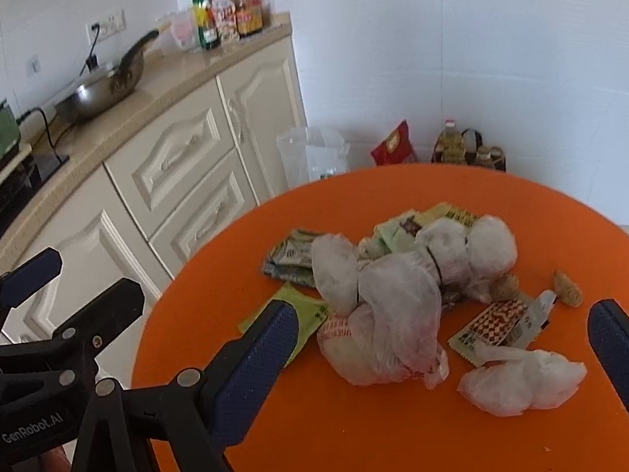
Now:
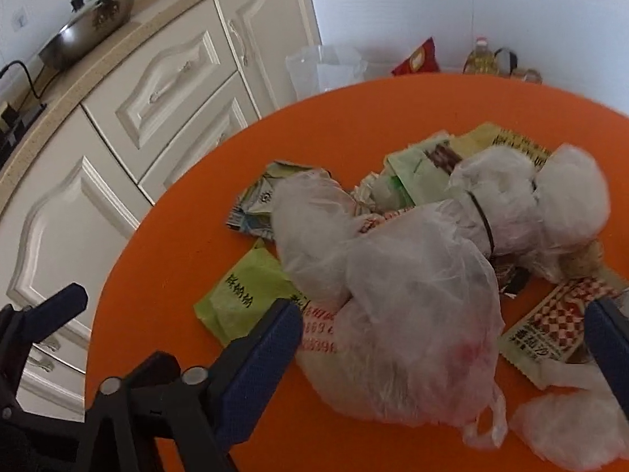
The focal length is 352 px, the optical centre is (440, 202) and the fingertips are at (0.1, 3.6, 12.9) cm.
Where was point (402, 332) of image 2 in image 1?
[390, 321]
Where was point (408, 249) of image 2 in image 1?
[390, 272]
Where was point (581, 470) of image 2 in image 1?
[502, 414]
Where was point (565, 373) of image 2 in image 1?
[489, 351]
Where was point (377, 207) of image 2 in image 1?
[370, 257]
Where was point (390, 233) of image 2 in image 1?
[380, 265]
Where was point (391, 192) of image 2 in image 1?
[379, 248]
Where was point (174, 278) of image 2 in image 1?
[218, 308]
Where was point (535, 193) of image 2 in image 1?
[466, 245]
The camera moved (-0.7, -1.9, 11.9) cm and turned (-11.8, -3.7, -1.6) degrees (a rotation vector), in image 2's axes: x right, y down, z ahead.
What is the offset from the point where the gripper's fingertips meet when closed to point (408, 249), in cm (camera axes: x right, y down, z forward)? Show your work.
Same point in image 1: (390, 272)
Lens distortion: small
Corrected for the turn = (390, 272) rotated by (11.8, 3.7, 1.6) degrees = (413, 197)
Parallax in y = 197 - 249 = -52 px
Pixels from centre = 197 - 202 = -5 px
Depth = (focal length · move down - pixels from centre · move ahead) / parallax = (352 · (-1.9) - (-5) · 11.9) / (-52) = (-668.8 - (-59.5)) / (-52) = -609.3 / (-52) = 11.7 cm
Right of the camera = (x - centre x) · depth / focal length = (408 - 440) · 11.7 / 352 = -1.1 cm
Down from the camera = (y - centre y) · depth / focal length = (249 - 202) · 11.7 / 352 = 1.6 cm
From the fingertips = (right, down, depth) - fingertips = (-1.1, 1.6, 11.7) - (0.1, 3.6, 12.9) = (-1.2, -2.0, -1.2) cm
Between the fingers? no
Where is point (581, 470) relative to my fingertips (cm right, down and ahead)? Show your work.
Same point in image 1: (502, 414)
Lens distortion: too large to triangulate
Depth ≈ 11.5 cm
Right of the camera ≈ 6.4 cm
Down from the camera ≈ 12.1 cm
From the fingertips = (right, down, depth) - fingertips = (6.4, 12.1, 11.5) - (0.1, 3.6, 12.9) = (6.3, 8.5, -1.4) cm
Between the fingers? no
